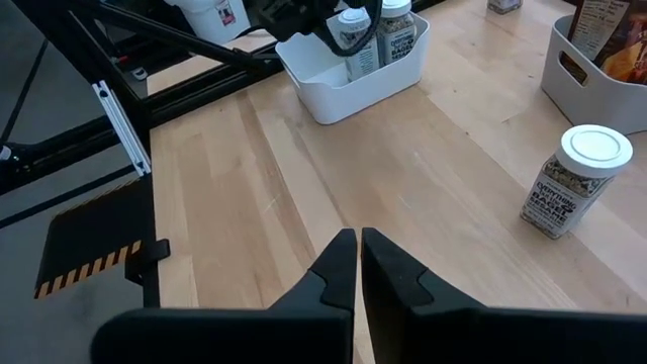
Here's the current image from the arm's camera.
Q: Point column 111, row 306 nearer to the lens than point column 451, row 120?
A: Nope.
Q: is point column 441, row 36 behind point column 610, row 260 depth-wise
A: Yep.
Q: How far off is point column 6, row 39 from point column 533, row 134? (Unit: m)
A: 4.957 m.
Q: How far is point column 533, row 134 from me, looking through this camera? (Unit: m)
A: 0.392 m.
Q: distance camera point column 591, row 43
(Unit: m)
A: 0.364 m.
